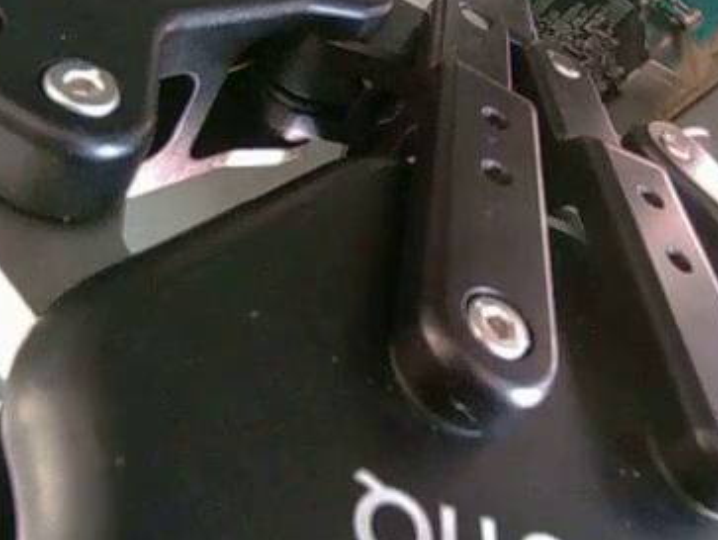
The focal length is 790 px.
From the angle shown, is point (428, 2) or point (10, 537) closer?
point (10, 537)

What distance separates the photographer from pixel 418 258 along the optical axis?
6.8 centimetres

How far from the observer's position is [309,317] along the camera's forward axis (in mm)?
64

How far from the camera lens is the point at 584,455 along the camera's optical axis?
0.215 ft

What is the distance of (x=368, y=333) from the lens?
0.066 meters

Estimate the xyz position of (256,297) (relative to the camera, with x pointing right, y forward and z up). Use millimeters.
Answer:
(-8, 64, -2)

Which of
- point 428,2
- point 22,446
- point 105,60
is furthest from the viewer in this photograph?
point 428,2

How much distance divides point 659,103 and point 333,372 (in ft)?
0.582

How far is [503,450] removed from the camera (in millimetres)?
62

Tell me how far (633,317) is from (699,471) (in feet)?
0.054

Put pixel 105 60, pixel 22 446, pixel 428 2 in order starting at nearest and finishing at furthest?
pixel 22 446
pixel 105 60
pixel 428 2

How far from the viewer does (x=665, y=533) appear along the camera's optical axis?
0.207 ft

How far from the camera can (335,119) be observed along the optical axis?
4.18 inches

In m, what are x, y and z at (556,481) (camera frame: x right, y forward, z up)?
(0.016, 0.062, -0.017)

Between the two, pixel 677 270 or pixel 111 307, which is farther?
pixel 677 270

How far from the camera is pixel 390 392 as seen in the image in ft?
0.204

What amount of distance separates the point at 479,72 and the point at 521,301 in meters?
0.044

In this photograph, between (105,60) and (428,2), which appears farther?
(428,2)

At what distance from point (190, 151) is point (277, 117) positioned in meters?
0.012

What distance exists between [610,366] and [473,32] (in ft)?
0.177

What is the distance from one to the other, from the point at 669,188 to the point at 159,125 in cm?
6.1

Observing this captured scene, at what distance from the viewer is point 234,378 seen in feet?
0.189

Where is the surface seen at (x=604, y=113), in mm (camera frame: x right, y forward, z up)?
(35, 109, 22)
